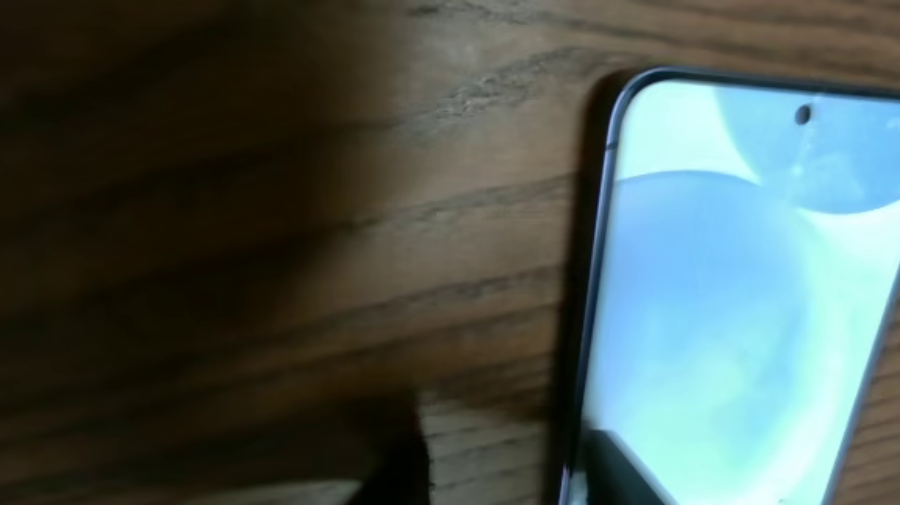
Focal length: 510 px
the phone at <769, 173> sideways distance from gripper = right by 5.2 centimetres
gripper line to the phone at <769, 173>, vertical (wrist cam) = up by 4.9 centimetres
